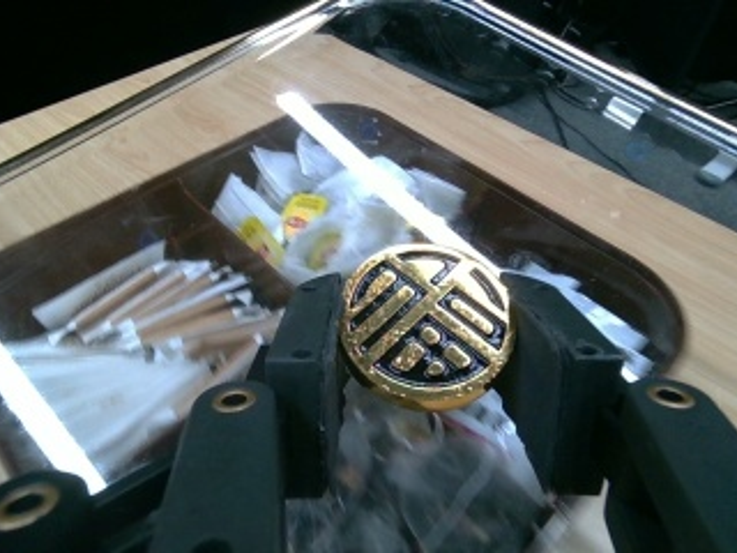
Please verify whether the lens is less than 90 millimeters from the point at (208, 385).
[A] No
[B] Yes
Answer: A
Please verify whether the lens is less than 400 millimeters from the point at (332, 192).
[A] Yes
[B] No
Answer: A
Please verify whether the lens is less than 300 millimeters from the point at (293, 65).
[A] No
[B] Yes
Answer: A
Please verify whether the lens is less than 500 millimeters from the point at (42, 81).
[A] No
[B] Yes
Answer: A
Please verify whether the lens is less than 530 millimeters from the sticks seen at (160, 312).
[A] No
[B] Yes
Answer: B
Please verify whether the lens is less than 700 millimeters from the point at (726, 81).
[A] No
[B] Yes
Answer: A
